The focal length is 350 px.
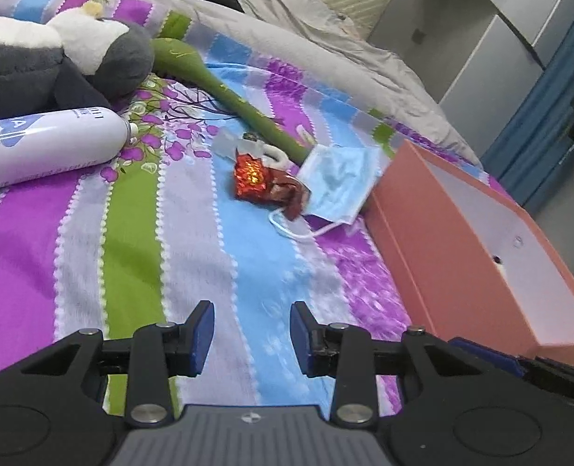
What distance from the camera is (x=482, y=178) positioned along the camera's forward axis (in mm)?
867

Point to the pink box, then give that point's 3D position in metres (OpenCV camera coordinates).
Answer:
[441,234], at (0.159, 0.002, 0.335)

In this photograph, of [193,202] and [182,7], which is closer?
[193,202]

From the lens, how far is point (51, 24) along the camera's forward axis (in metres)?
0.280

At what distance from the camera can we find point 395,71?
118.4cm

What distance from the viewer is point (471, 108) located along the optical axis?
1.967m

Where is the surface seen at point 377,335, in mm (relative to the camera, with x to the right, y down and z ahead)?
(85, 94, 307)

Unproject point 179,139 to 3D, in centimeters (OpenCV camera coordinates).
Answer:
(-12.8, -11.2, 39.5)

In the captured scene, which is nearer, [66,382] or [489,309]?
[66,382]

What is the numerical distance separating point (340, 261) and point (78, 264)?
249 mm

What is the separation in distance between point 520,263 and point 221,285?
55.5 cm

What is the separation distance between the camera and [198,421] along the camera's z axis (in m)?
0.057

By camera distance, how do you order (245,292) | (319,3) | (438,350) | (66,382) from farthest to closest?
(319,3)
(245,292)
(438,350)
(66,382)

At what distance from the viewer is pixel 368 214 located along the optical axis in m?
0.462

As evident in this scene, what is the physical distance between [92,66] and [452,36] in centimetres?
223.2

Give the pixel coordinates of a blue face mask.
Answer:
[340,178]

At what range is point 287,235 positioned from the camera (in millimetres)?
360

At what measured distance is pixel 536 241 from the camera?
513mm

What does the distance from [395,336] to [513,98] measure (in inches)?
98.04

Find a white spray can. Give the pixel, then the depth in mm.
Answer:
(16, 155), 216 mm

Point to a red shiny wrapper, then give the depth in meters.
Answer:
(254, 176), 0.378 meters

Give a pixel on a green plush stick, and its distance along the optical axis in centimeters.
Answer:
[235,99], 49.1 centimeters
